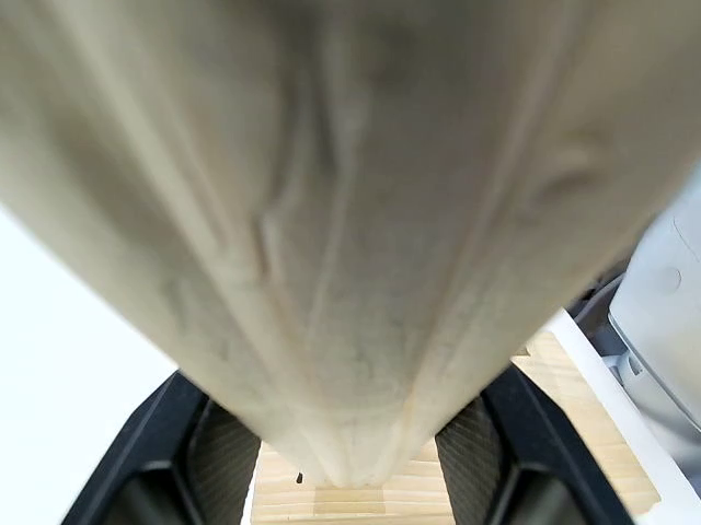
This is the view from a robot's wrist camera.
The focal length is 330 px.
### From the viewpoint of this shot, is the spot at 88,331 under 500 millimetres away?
Yes

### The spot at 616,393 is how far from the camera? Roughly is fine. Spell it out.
Two hundred seventy-one millimetres

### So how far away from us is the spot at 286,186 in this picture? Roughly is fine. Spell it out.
Forty-four millimetres

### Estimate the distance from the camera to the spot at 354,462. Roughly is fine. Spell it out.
Eighty millimetres

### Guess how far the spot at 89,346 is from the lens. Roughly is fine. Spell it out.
Two hundred fifty-one millimetres

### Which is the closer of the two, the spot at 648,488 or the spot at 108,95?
The spot at 108,95

